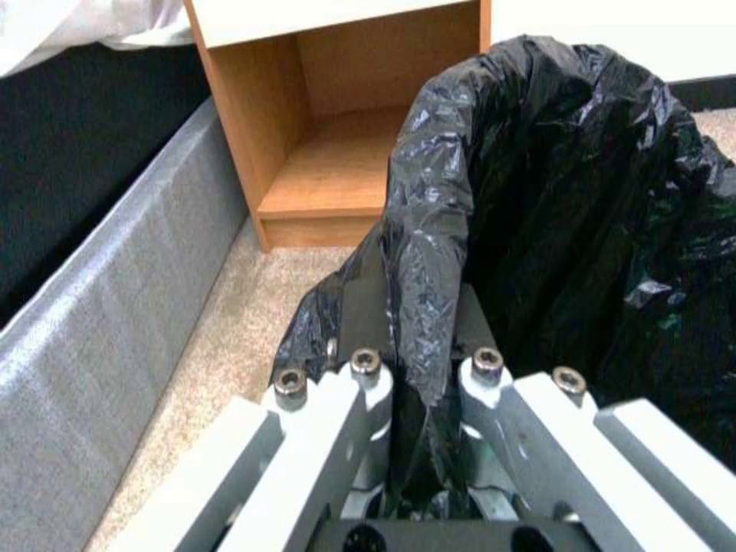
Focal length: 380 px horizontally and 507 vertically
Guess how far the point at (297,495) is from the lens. 63 millimetres
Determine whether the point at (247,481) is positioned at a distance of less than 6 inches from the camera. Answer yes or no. yes
